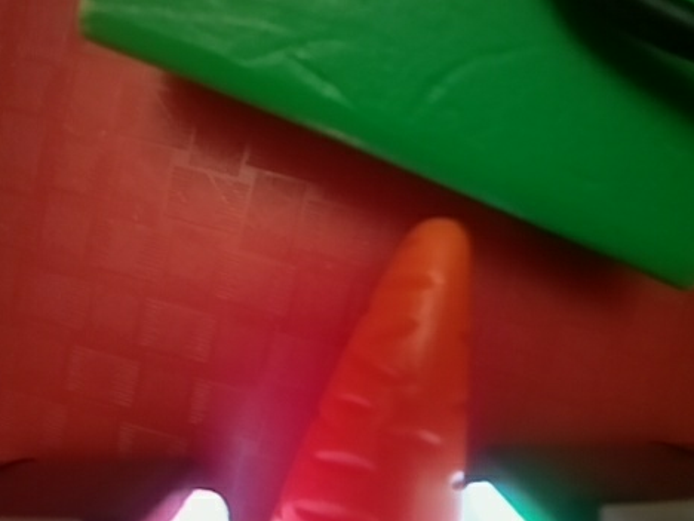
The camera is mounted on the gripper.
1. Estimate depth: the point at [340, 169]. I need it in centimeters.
roughly 5.8 cm
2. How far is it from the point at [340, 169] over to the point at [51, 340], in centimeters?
roughly 4.1 cm
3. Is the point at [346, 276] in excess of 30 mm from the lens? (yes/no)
yes
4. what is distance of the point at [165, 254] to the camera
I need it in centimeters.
roughly 5.7 cm
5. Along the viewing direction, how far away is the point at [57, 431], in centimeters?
roughly 5.7 cm
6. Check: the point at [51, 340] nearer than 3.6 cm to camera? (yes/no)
no
